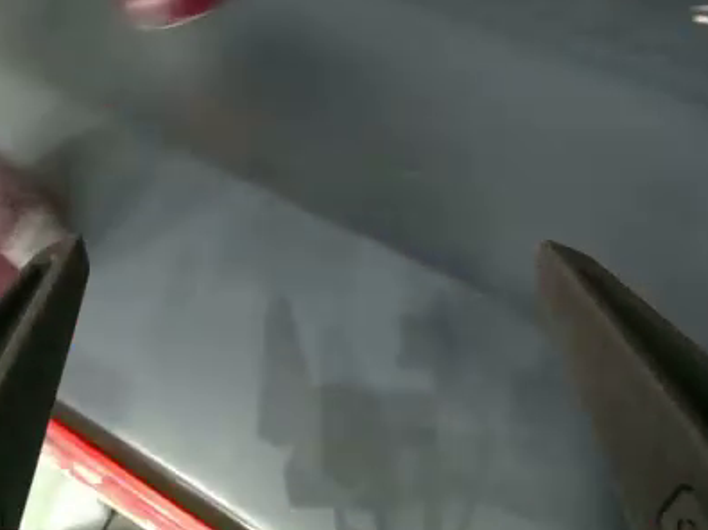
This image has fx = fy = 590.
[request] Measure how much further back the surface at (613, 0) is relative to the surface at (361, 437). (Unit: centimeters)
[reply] 10.3 cm.
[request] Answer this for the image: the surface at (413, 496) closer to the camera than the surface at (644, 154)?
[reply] Yes.
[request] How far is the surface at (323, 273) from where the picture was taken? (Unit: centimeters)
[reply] 29.4 cm.
